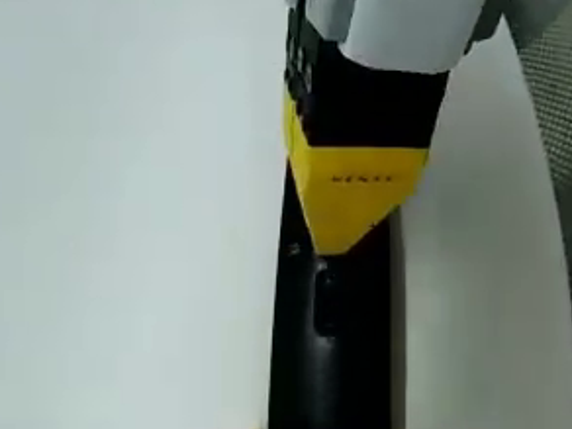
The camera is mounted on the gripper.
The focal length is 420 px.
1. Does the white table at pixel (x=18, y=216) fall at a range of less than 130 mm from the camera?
No.
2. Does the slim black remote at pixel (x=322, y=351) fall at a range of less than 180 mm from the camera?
Yes.
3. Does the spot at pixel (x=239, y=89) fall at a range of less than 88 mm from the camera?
No.
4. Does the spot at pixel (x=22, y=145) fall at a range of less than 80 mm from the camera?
No.
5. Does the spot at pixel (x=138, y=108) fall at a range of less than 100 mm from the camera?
No.
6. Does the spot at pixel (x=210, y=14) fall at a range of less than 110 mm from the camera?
No.
